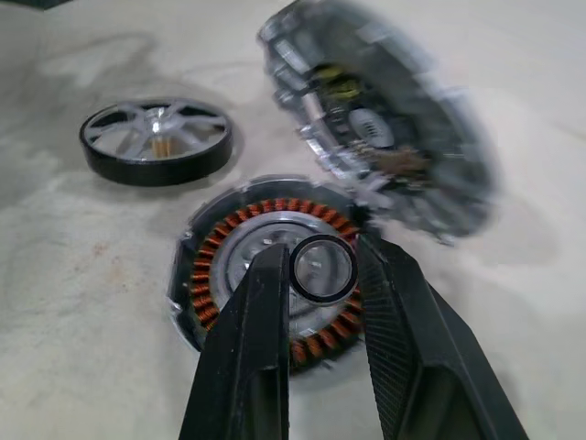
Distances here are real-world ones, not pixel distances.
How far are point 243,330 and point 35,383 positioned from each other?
131 millimetres

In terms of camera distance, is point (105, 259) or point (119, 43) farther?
point (119, 43)

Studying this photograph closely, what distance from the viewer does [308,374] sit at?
0.454 ft

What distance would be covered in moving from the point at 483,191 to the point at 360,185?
5.7cm

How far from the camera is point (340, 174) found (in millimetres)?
146

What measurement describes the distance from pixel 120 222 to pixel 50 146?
0.086 m

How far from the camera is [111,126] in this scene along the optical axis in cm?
19.8

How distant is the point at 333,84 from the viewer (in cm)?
11.3

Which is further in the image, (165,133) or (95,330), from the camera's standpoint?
(165,133)

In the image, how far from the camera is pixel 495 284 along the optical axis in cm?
15.6

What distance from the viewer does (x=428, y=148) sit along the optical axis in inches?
3.77

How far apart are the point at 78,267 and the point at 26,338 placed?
0.119 feet

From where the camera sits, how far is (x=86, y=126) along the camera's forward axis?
0.190 metres

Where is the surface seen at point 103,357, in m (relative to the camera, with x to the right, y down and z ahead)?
(-0.077, 0.058, 0.150)

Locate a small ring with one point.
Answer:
(322, 268)

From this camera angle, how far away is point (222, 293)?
146mm

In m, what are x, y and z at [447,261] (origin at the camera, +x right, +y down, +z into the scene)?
(0.072, 0.020, 0.163)
